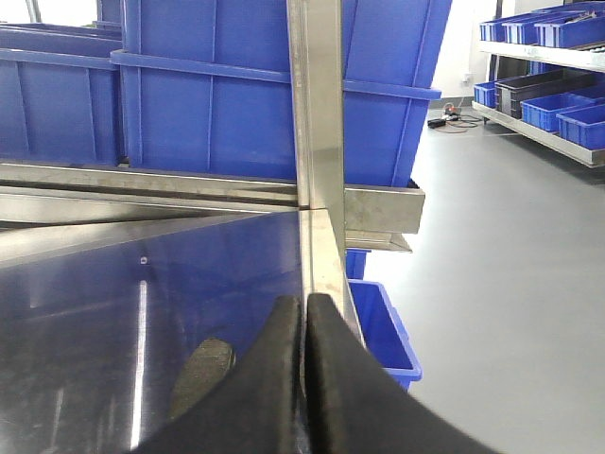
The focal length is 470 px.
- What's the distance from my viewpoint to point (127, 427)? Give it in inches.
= 12.2
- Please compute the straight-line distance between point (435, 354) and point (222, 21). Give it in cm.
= 141.3
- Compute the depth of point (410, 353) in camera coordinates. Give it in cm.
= 103.4
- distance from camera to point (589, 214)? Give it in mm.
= 2714
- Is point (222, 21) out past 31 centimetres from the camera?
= yep
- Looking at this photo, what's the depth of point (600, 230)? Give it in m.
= 2.527
